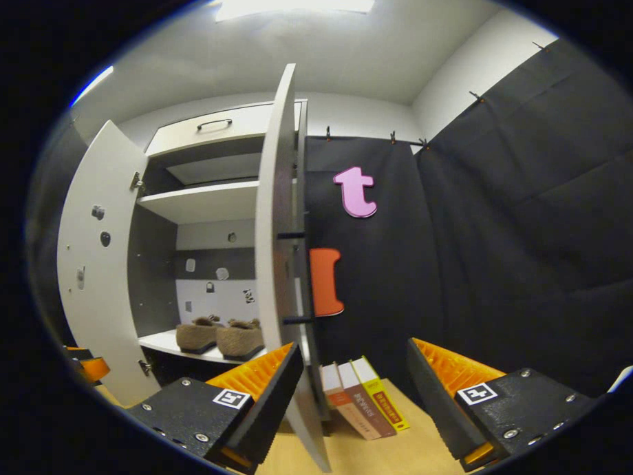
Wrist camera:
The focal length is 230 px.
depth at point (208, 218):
0.711 m
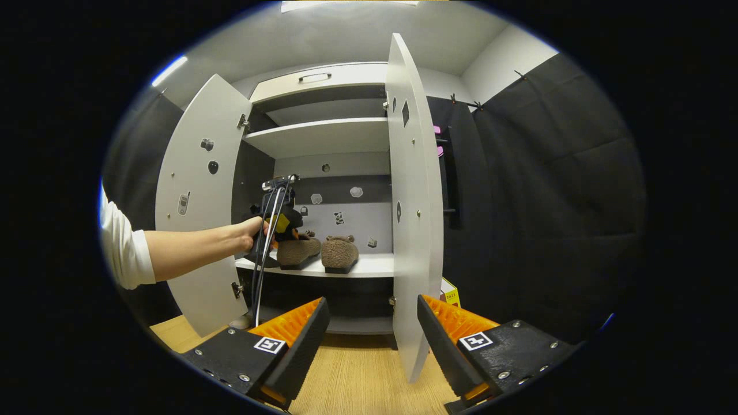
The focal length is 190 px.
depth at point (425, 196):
0.195 m
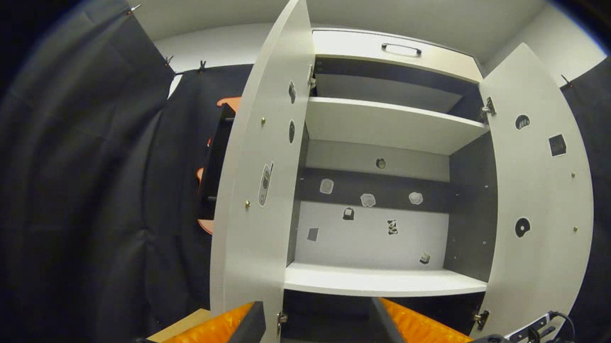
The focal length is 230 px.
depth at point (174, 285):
0.785 m
